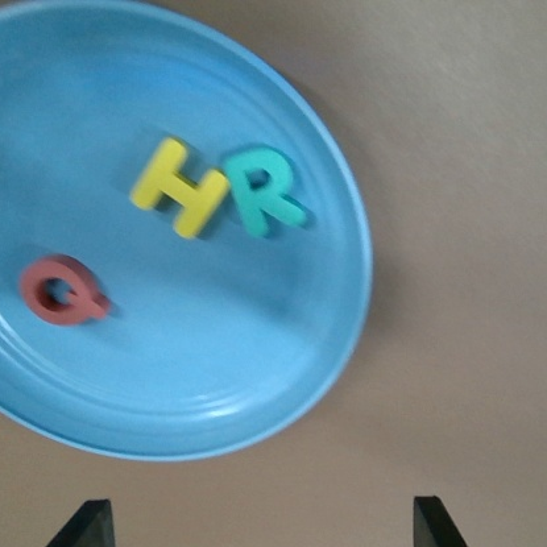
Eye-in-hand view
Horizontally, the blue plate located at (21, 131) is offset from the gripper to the left.
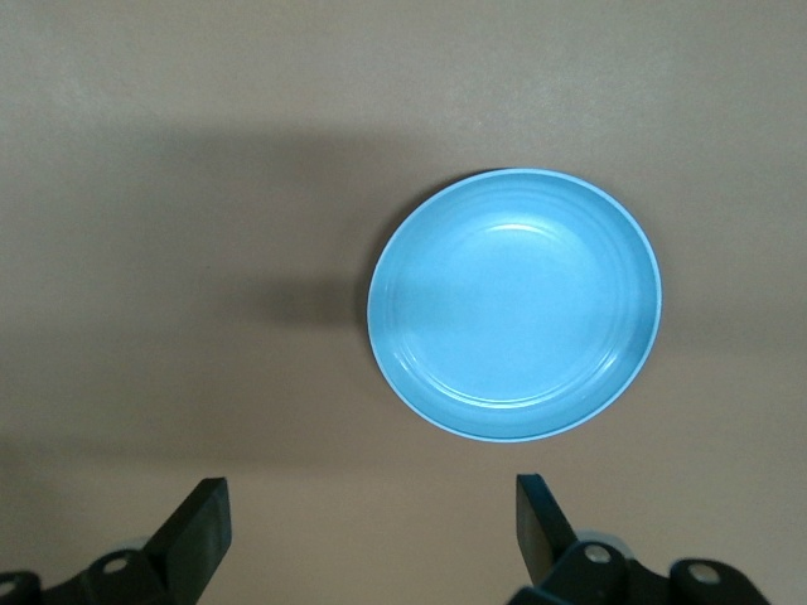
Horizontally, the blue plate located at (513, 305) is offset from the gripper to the right.
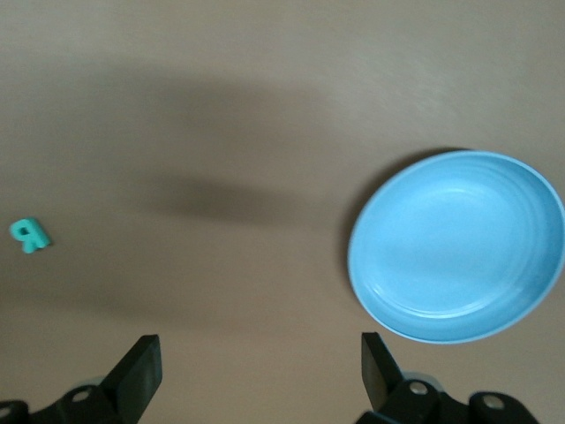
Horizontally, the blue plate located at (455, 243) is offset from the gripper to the right.
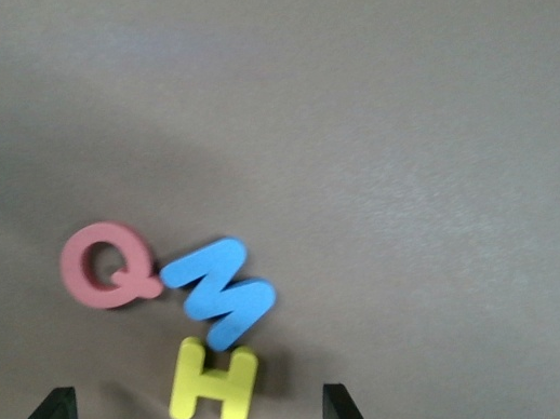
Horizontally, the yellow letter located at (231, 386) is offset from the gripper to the right.
